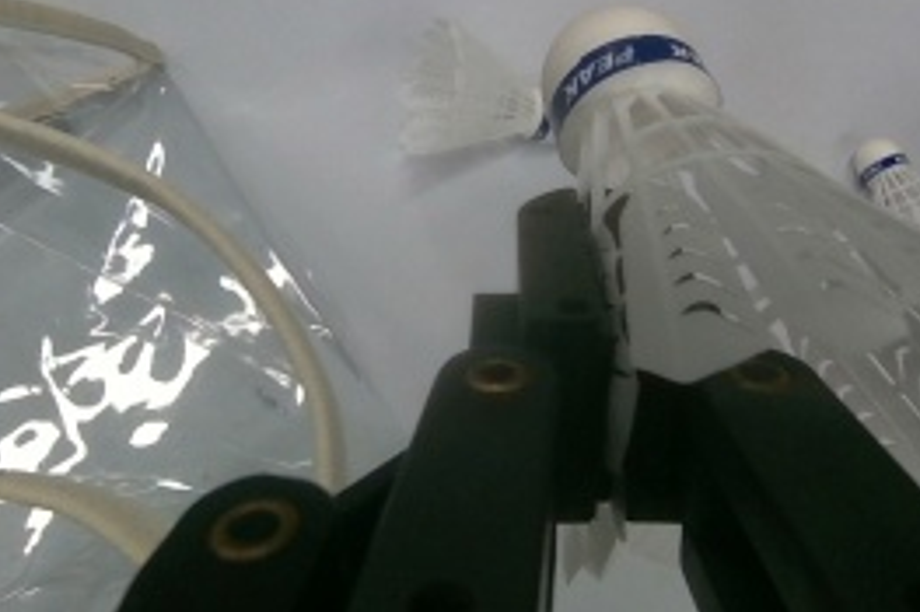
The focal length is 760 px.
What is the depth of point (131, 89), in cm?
33.1
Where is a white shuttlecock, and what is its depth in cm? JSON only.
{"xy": [470, 103], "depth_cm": 32.4}
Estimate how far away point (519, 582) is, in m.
0.049
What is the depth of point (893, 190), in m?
0.402
